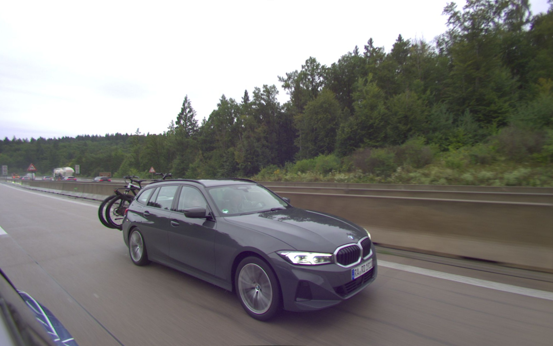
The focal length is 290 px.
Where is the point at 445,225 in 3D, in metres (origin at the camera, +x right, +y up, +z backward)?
(3.20, -0.96, -5.29)

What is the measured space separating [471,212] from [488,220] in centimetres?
25

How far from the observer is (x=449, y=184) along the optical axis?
79.0ft

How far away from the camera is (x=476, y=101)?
4695 centimetres

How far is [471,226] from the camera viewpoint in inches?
198

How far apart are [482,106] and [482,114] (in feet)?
3.59

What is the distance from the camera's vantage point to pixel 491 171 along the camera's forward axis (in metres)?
22.5

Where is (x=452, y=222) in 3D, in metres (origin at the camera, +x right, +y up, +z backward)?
(3.29, -0.89, -5.26)

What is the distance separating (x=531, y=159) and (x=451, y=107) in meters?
23.1

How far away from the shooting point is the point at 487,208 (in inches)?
192

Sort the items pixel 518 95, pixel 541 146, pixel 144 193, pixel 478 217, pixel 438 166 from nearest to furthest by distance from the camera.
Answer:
pixel 478 217 → pixel 144 193 → pixel 541 146 → pixel 438 166 → pixel 518 95

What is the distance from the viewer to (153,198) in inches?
251

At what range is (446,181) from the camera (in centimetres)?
2426

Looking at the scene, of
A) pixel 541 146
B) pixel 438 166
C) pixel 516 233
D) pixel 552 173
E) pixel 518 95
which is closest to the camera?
pixel 516 233

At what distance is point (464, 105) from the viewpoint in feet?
142

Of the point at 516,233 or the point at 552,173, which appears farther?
the point at 552,173

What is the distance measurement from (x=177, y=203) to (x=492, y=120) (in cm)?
5781

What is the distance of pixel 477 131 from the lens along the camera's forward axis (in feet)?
140

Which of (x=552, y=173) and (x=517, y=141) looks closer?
(x=552, y=173)

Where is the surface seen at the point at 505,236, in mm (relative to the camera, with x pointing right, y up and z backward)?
(3828, -1021, -4727)

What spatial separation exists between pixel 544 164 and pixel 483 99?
25.9 metres

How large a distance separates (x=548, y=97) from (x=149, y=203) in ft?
157

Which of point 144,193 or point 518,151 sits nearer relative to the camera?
point 144,193
